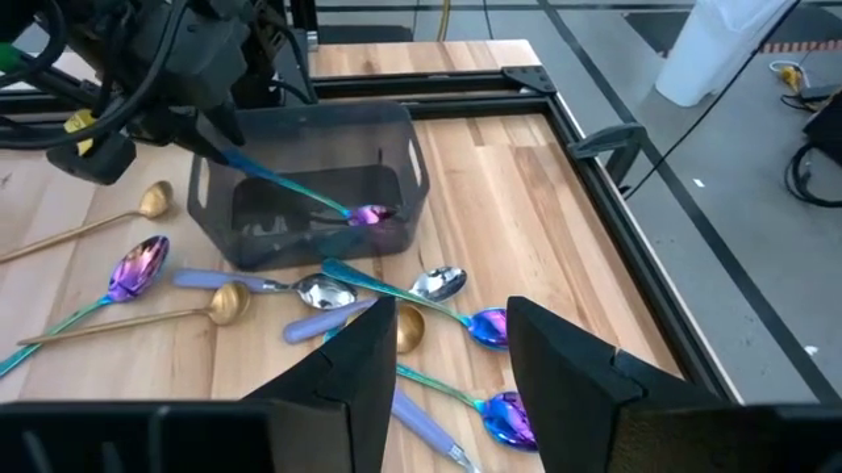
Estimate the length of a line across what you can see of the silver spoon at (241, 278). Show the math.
Real size ≈ 16.4 cm
Edges: (179, 269), (356, 296)
Apparent size = sqrt((356 - 179)^2 + (296 - 269)^2) = 179 px
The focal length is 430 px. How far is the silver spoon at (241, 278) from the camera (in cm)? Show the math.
Distance = focal length * real size / apparent size = 430 * 16.4 / 179 = 39.4 cm
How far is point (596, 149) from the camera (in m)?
0.502
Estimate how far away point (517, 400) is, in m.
0.327
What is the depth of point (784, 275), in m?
1.544
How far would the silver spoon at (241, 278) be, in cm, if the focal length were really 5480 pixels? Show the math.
Distance = focal length * real size / apparent size = 5480 * 16.4 / 179 = 502.1 cm
